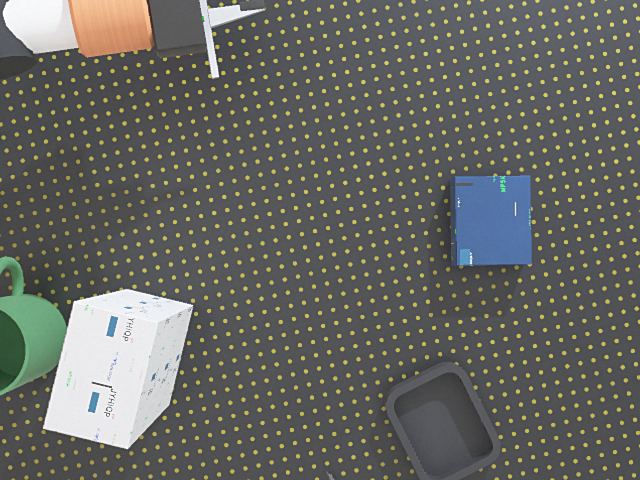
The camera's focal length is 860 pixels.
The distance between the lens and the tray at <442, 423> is 822 mm.
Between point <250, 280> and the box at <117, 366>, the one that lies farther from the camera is point <250, 280>.
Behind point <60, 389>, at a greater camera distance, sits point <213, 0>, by 182 mm.
